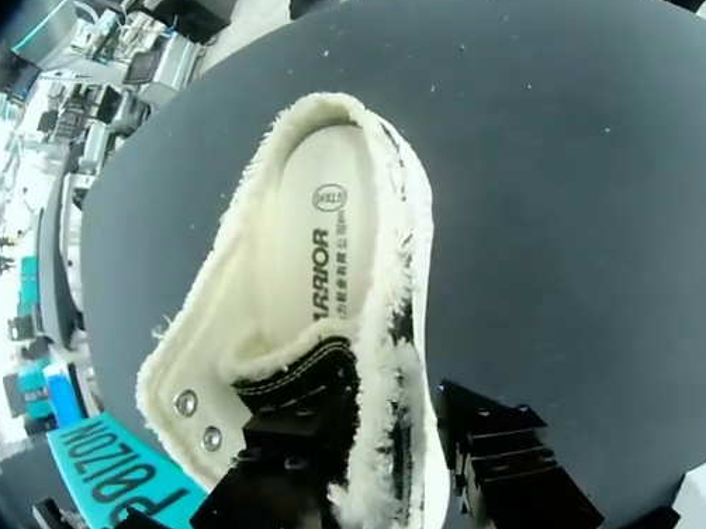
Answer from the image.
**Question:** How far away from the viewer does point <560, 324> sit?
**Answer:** 11.0 centimetres

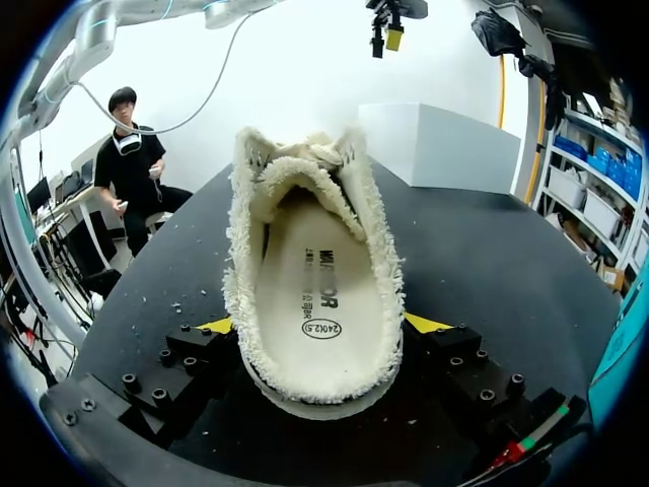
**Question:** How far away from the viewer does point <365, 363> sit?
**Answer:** 6.9 centimetres

